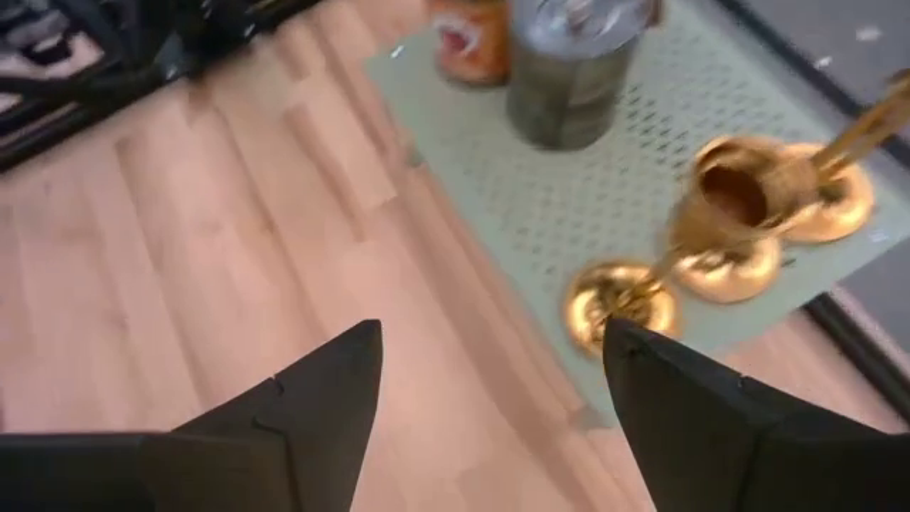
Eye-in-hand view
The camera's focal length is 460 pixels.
the silver-lidded tin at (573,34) range from camera	24.6 centimetres
lateral move to align with the silver-lidded tin	5.5 centimetres to the right
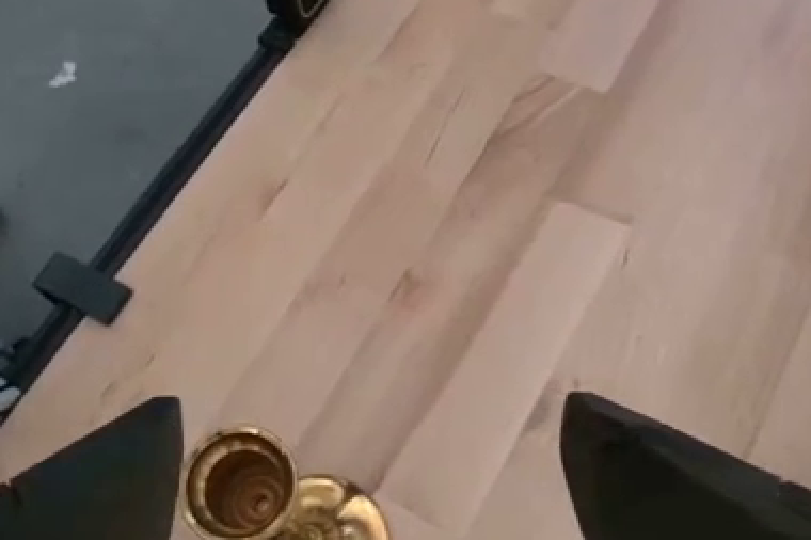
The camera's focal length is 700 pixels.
the gold candle holder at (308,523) range from camera	33.1 centimetres
lateral move to align with the gold candle holder	1.2 centimetres to the left
